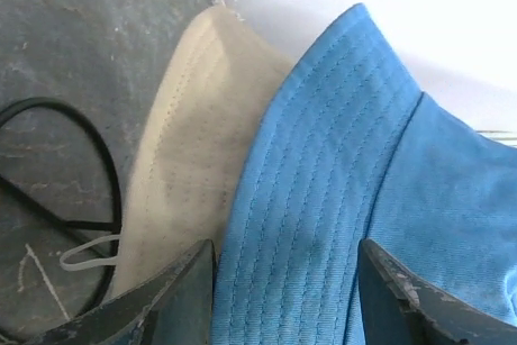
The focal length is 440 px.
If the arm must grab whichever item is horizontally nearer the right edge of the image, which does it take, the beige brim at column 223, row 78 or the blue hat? The blue hat.
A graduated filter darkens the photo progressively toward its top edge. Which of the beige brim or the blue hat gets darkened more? The beige brim.
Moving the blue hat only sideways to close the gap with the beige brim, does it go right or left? Left.
